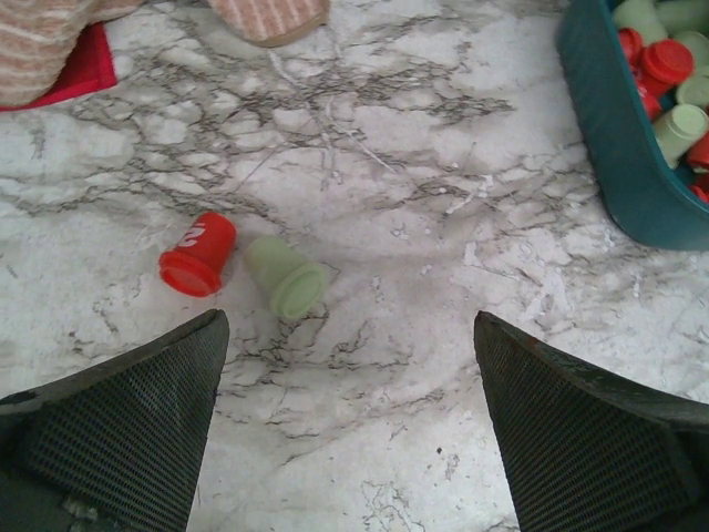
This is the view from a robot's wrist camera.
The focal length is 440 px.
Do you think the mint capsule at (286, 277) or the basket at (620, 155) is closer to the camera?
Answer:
The mint capsule.
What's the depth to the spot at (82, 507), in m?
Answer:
~0.074 meters.
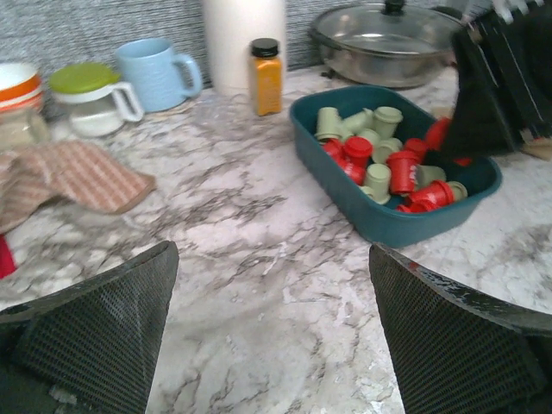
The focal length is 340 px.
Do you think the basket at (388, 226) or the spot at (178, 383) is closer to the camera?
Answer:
The spot at (178, 383).
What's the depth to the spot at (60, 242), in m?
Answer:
~0.362 meters.
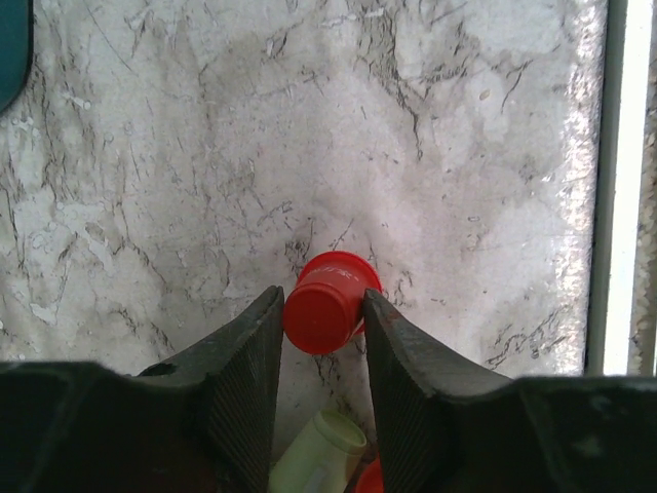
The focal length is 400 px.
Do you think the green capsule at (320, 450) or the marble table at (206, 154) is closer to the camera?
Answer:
The green capsule.
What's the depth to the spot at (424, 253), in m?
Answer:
~0.167 meters.
